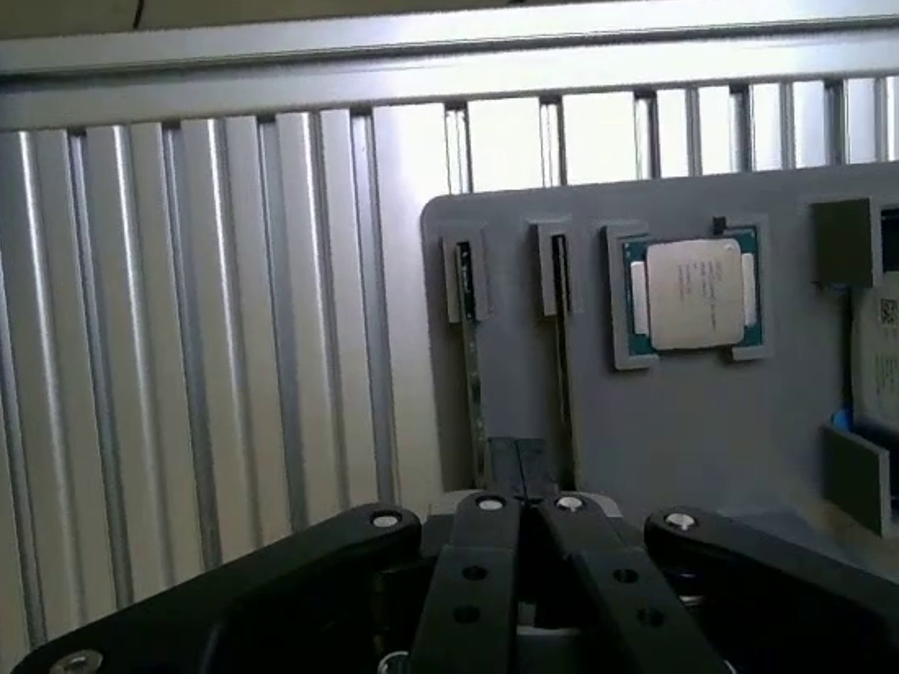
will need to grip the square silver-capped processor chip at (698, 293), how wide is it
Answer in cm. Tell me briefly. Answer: About 4.0 centimetres.
